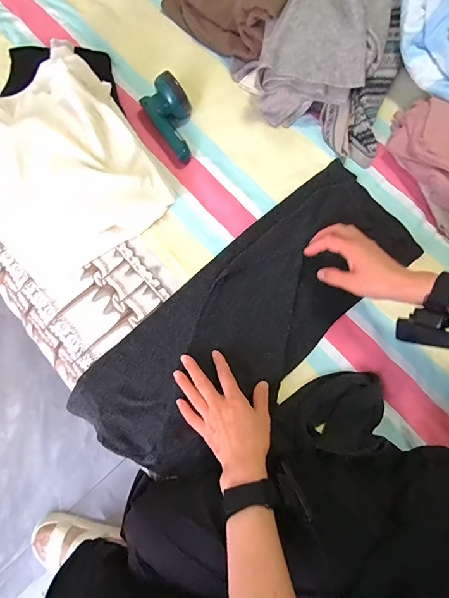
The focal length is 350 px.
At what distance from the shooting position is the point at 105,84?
1.860 ft

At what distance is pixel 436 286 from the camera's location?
0.411 metres

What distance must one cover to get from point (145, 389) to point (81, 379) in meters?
0.095

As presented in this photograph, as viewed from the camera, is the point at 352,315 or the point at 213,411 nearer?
the point at 213,411

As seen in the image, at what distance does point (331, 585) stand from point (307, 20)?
0.774 m

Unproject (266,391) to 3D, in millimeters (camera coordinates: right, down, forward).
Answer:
(57, 125, 477)

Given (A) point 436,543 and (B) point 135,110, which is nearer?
(A) point 436,543

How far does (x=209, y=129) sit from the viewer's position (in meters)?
0.627

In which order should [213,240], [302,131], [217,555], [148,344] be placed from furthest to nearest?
1. [302,131]
2. [213,240]
3. [148,344]
4. [217,555]

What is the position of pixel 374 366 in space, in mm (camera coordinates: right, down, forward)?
(221, 99, 518)

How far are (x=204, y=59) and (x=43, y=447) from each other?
3.167 ft

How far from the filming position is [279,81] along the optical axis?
57.8 cm

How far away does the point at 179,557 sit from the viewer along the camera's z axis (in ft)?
1.333

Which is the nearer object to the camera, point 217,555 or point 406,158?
point 217,555

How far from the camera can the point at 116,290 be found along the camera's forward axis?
54.2 centimetres

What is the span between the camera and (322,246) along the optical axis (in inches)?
19.22

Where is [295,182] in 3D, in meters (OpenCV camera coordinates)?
(0.120, -0.197, 0.596)

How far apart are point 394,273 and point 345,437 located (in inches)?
8.82

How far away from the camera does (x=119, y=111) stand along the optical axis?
57.5cm

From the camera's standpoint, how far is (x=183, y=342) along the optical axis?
1.703ft

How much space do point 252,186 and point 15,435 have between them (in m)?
0.845

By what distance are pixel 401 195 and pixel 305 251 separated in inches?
9.60

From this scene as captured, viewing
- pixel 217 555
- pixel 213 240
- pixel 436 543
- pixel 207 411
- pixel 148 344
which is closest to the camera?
pixel 436 543
